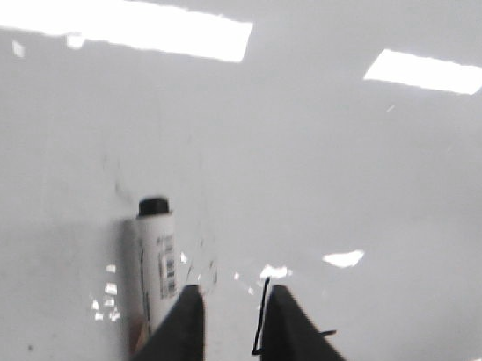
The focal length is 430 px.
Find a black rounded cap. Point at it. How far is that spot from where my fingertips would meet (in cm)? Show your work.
Where the fingertips would meet: at (235, 316), depth ~ 11.6 cm
Black rounded cap: at (151, 205), depth ~ 19.2 cm
Forward = object depth - fingertip depth = 19.2 - 11.6 = 7.6 cm
Right of the fingertips ~ -3.7 cm
Down from the fingertips ~ -2.7 cm
Straight-line distance = sqrt(forward**2 + right**2 + down**2) = sqrt(7.6**2 + (-3.7)**2 + (-2.7)**2) = 8.9 cm
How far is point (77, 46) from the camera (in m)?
0.187
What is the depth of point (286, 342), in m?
0.085
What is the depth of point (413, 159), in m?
0.302
